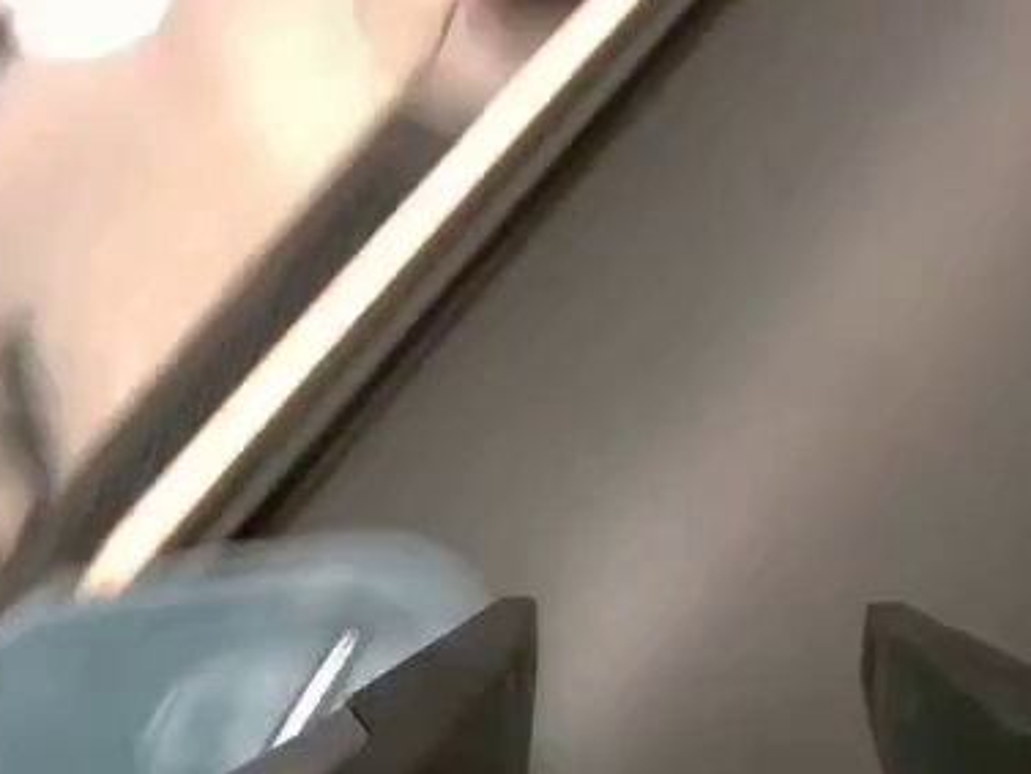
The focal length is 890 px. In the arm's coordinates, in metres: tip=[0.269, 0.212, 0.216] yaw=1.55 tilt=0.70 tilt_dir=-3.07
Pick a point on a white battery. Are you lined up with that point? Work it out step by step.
White battery: pixel (318, 685)
Going straight down, the gripper lands at: (705, 754)
Offset right in the image ≈ -0.136 m
Offset up in the image ≈ 0.024 m
Image right, in the arm's axes = (cos(yaw), sin(yaw)) = (cos(1.55), sin(1.55)) = (0.021, 1.000)
Image up, in the arm's axes = (-sin(yaw), cos(yaw)) = (-1.000, 0.021)
Move = offset right * image right + offset up * image up = -0.136 * (0.021, 1.000) + 0.024 * (-1.000, 0.021) = (-0.027, -0.135) m
New position = tip + move = (0.269, 0.212) + (-0.027, -0.135) = (0.242, 0.077) m
Distance to move = sqrt((-0.027)^2 + (-0.135)^2) = 0.138 m
Lined up (within 0.02 m)? 0.138 >= 0.02, so no
